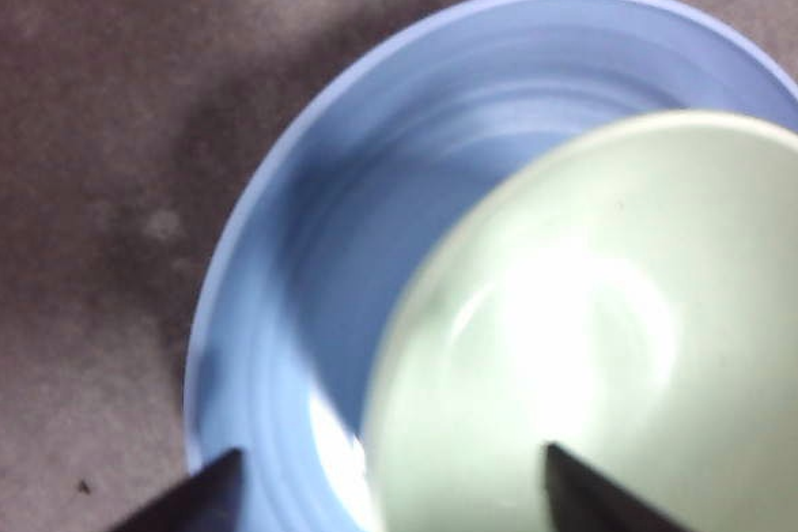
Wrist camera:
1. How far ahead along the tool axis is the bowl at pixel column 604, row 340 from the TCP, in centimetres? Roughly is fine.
6
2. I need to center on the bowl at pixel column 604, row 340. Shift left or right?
right
